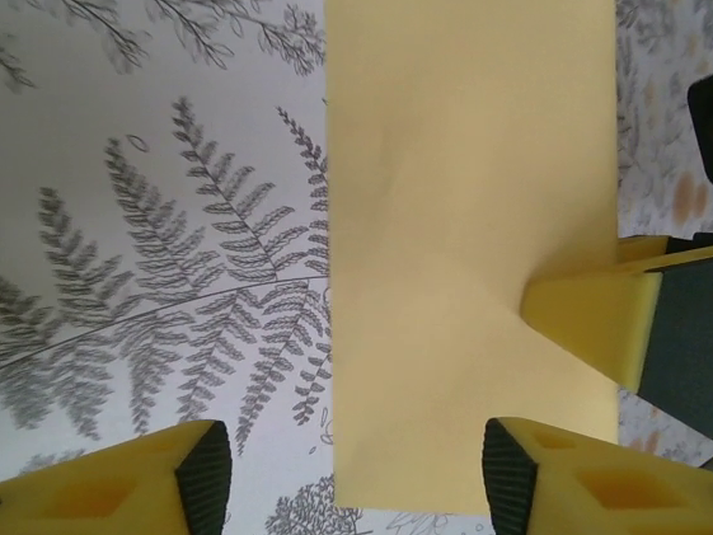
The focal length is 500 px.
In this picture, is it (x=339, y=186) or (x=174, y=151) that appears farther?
(x=339, y=186)

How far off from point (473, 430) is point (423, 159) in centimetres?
9.3

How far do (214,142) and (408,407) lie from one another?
0.348 feet

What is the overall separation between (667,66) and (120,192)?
0.34 m

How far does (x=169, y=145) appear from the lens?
12.1 cm

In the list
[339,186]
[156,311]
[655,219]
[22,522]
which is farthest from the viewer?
[655,219]

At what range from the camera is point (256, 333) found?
147 mm

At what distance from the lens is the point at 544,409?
0.560ft

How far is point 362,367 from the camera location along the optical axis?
0.17 m

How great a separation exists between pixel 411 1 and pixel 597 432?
15.5 centimetres

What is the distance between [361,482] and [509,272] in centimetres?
9.1

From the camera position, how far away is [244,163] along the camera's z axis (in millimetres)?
135

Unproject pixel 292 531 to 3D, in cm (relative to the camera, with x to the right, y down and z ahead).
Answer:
(-2.2, 9.1, 17.0)

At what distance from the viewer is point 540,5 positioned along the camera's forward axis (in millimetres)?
155

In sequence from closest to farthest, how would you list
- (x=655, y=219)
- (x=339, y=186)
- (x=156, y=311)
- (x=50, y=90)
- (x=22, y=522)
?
(x=22, y=522) → (x=50, y=90) → (x=156, y=311) → (x=339, y=186) → (x=655, y=219)

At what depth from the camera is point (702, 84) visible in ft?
0.62

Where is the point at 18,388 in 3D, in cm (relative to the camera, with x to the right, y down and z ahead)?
(-7.6, 2.7, 10.9)

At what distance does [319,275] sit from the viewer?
0.16m

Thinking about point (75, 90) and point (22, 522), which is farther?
point (75, 90)

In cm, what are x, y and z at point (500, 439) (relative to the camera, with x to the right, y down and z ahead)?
(2.4, 2.9, 8.4)

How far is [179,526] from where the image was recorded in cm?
6.9

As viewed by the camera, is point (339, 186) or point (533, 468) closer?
point (533, 468)
